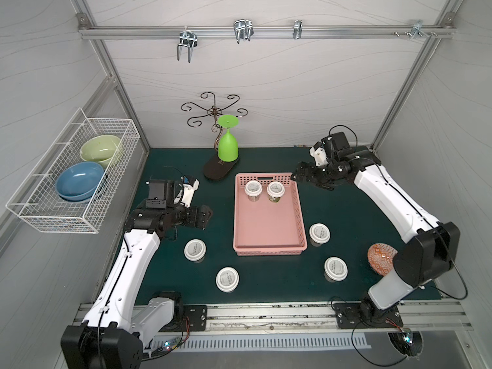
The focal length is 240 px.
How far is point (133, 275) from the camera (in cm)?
44.5
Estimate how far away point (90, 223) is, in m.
0.568
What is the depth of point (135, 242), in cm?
48.7
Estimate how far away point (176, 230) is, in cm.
68.1
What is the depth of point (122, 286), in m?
0.427
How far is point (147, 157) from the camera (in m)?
1.209
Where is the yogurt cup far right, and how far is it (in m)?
(275, 189), 0.997 m
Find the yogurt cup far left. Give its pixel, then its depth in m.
(253, 188), 0.992 m
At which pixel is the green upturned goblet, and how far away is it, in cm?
(226, 153), 93.2 cm
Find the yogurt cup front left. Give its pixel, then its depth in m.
(227, 279), 0.765 m
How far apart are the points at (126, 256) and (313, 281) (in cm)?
62.0
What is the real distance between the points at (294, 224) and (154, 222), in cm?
58.9
